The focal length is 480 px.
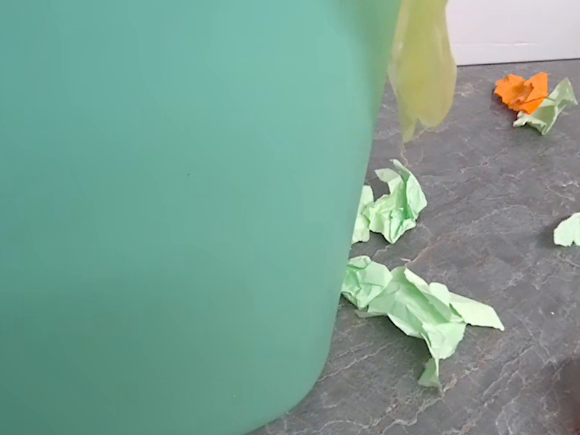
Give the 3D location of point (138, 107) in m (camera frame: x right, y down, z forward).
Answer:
(-0.029, -0.020, 0.110)

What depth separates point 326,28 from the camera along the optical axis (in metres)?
0.115

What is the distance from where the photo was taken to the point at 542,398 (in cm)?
25.3

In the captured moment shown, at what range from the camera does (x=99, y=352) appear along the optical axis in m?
0.158

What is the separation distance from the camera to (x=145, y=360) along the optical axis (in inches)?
6.59

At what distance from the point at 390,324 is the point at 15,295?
210mm

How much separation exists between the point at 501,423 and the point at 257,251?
0.598ft

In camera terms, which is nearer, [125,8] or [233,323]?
[125,8]

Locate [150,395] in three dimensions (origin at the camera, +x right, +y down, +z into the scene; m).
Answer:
(-0.049, 0.061, 0.183)

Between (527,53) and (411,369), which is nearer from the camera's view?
(411,369)

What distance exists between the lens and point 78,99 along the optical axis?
106 mm

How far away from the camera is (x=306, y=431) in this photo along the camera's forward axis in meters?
0.242

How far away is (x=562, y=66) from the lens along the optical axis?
600 millimetres

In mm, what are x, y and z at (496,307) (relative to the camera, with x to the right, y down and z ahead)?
(140, 57, 304)

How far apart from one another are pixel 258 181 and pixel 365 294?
0.177 meters

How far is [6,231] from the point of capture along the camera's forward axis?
0.396 feet

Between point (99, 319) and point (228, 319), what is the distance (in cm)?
3.9

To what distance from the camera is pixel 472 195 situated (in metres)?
0.394

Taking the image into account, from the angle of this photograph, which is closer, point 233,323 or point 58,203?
point 58,203

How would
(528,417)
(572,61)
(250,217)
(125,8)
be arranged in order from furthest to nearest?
(572,61) → (528,417) → (250,217) → (125,8)

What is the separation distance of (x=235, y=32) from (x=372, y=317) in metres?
0.222

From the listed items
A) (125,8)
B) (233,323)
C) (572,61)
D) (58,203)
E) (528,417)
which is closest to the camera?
(125,8)

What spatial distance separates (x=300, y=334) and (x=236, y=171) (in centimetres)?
9.2
